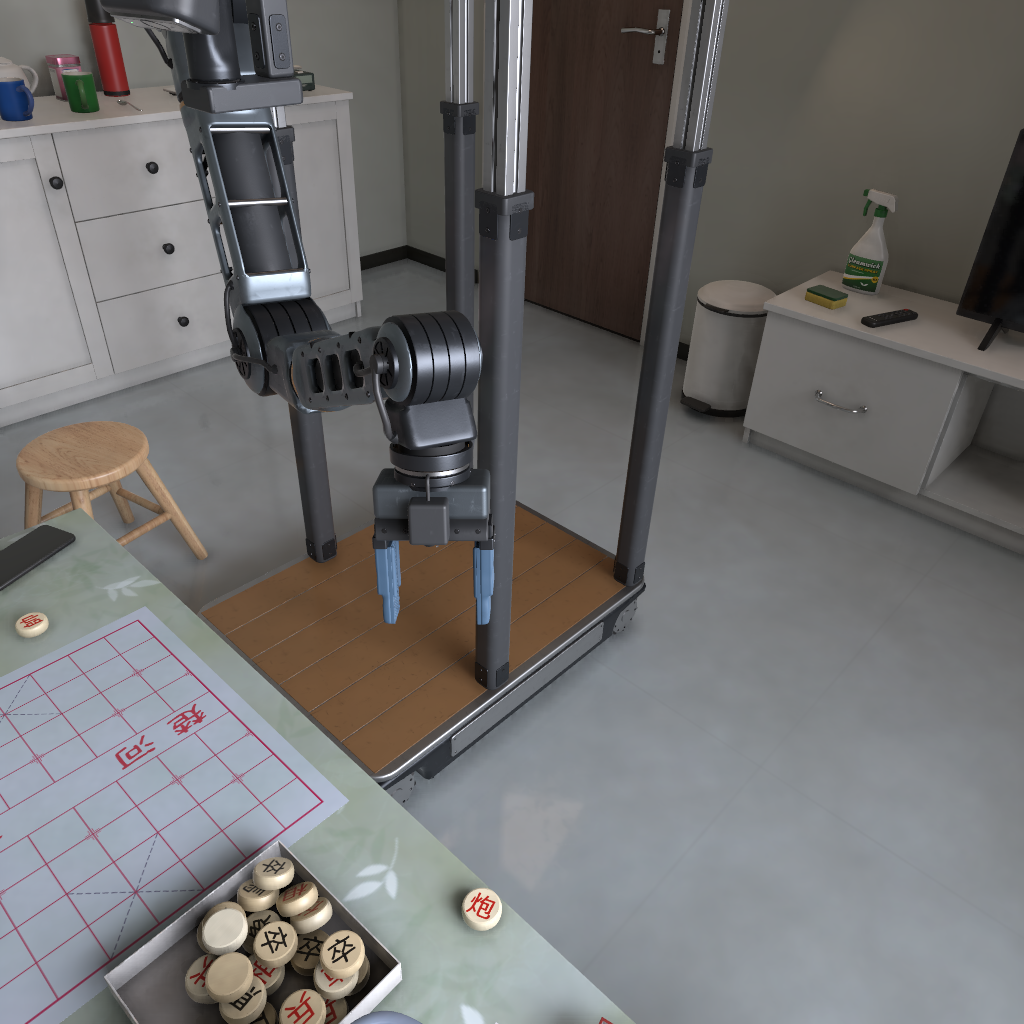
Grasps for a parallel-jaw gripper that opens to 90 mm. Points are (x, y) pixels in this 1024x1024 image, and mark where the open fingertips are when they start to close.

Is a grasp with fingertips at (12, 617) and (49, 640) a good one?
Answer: Yes

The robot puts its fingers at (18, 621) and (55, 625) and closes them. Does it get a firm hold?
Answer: Yes

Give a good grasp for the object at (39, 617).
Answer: [[9, 636], [58, 619]]

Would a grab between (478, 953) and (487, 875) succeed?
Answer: Yes

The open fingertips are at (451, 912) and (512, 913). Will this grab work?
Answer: Yes

